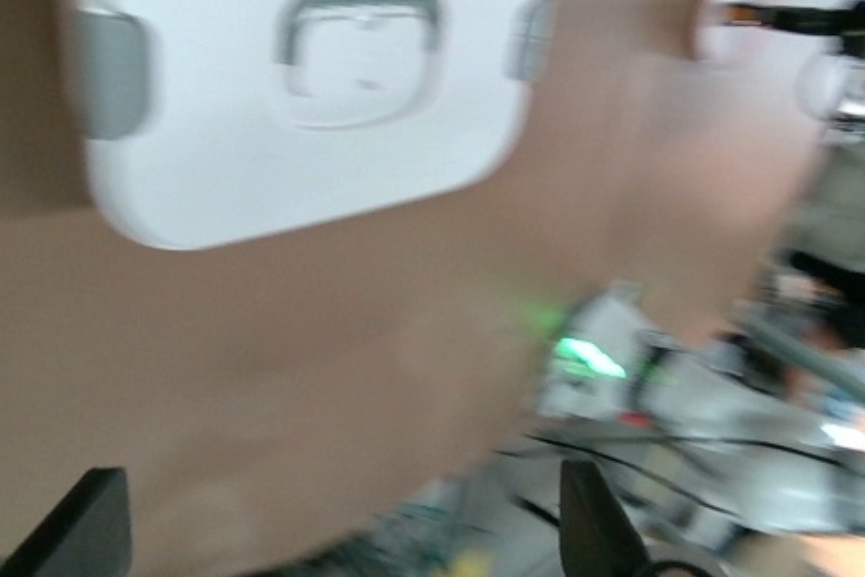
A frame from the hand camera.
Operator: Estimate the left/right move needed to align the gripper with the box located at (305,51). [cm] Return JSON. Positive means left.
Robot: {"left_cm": 4.3}
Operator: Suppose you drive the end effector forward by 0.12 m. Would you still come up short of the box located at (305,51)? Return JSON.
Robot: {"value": true}
